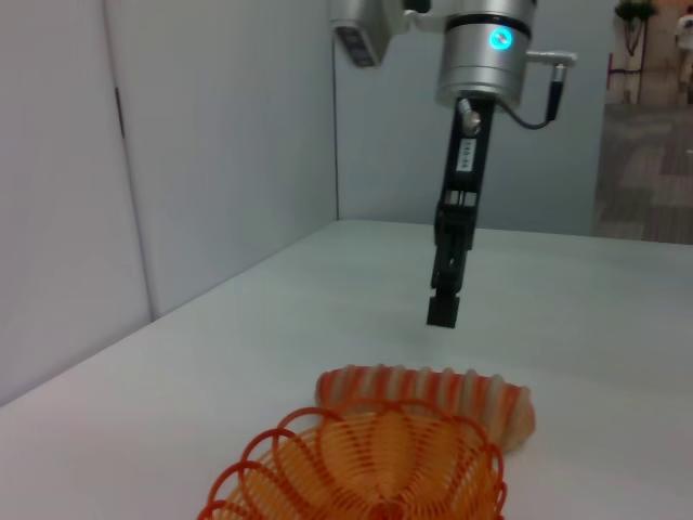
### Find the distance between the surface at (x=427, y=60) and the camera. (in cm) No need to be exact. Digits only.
88

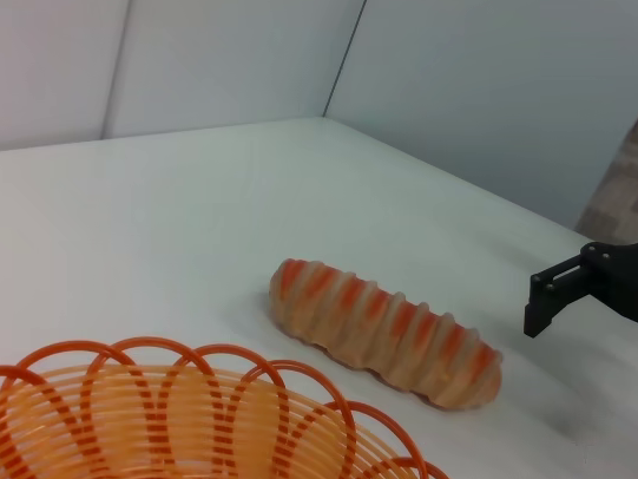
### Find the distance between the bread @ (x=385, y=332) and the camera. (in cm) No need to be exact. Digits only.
38

